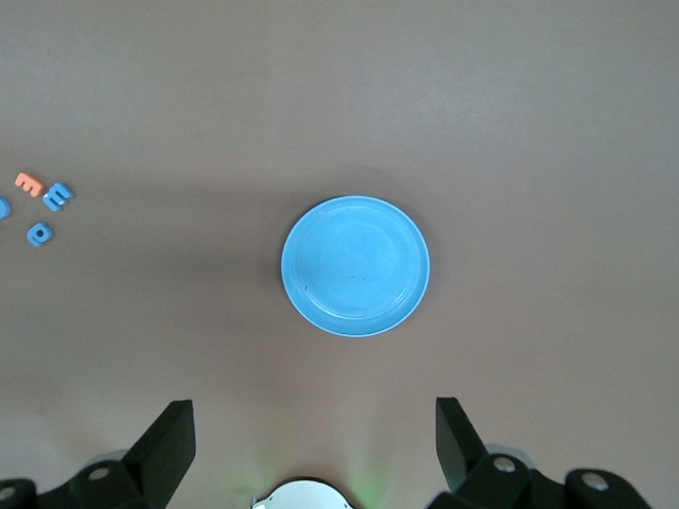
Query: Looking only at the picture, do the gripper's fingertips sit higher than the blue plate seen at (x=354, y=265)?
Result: No.
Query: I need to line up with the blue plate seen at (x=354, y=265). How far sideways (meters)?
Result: From here, 0.032 m right.
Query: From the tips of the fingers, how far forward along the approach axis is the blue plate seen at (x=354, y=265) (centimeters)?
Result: Roughly 40.6 cm ahead of the tips.
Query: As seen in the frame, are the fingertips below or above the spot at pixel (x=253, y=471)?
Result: In the frame, the fingertips are above the spot at pixel (x=253, y=471).
